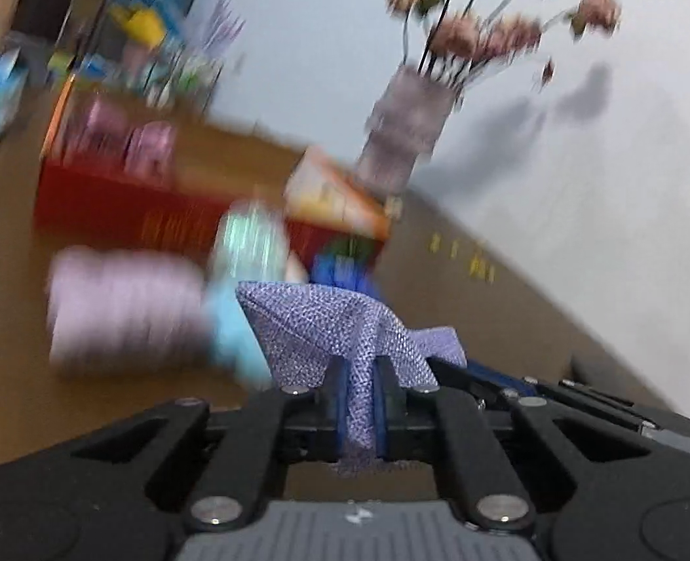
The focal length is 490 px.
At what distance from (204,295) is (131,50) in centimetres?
272.8

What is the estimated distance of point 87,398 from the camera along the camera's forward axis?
0.234m

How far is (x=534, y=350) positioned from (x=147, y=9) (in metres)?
2.708

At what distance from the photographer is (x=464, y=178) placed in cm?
99.3

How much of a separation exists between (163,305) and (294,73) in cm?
149.9

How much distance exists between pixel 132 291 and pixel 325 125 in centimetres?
123.3

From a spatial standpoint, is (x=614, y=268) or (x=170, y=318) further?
(x=614, y=268)

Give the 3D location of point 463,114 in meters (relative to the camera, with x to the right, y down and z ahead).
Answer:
(0.257, -0.359, 1.000)

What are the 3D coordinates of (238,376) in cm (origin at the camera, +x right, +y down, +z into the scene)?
(-6.9, 6.2, 30.7)

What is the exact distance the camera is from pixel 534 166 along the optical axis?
0.862 m

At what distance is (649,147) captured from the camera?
2.233ft

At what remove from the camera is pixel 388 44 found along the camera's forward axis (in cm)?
121.5

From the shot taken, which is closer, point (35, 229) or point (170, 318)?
point (170, 318)

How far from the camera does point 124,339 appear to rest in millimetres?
255

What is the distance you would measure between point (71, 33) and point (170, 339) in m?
4.267

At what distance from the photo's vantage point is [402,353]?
6.16 inches

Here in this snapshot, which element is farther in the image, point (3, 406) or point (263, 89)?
point (263, 89)

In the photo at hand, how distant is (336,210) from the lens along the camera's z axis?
51.9 cm

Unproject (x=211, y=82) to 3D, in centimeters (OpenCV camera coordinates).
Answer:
(-61.7, -89.0, 204.7)

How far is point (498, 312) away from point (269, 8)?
173.5 cm

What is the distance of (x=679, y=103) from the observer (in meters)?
0.633

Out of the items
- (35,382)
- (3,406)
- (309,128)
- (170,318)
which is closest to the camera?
(3,406)

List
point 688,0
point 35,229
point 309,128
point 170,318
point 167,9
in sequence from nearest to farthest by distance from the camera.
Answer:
point 170,318 < point 35,229 < point 688,0 < point 309,128 < point 167,9
